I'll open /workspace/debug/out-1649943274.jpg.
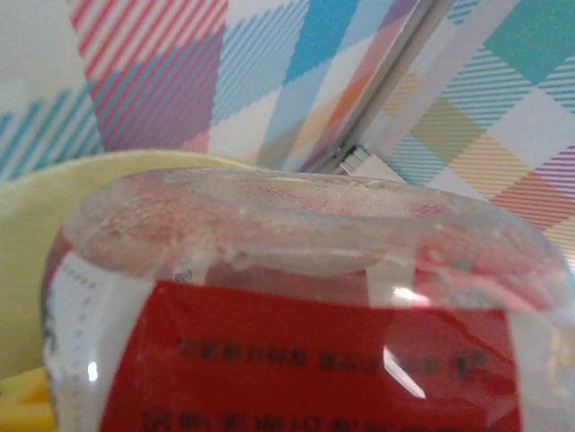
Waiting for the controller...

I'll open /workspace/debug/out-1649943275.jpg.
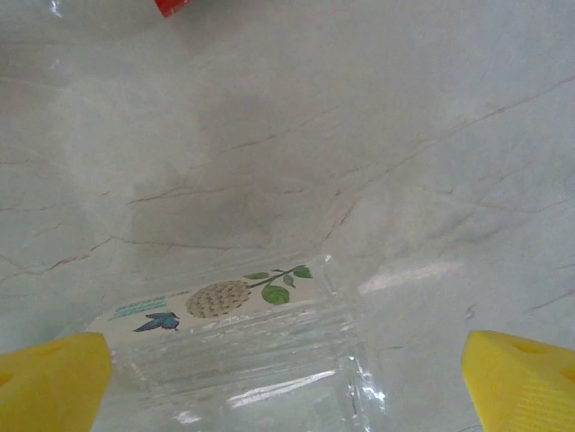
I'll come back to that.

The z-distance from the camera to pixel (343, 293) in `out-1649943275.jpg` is 156 millimetres.
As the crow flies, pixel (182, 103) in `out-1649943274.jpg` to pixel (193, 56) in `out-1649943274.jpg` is 34 millimetres.
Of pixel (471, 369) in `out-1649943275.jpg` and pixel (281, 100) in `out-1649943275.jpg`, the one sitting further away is pixel (281, 100) in `out-1649943275.jpg`.
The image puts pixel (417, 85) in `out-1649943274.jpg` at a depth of 551 millimetres.
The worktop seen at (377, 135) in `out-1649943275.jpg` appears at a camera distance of 142 millimetres.
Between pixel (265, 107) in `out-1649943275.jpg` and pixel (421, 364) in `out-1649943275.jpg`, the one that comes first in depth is pixel (265, 107) in `out-1649943275.jpg`.
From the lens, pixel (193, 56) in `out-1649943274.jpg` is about 202 millimetres away.
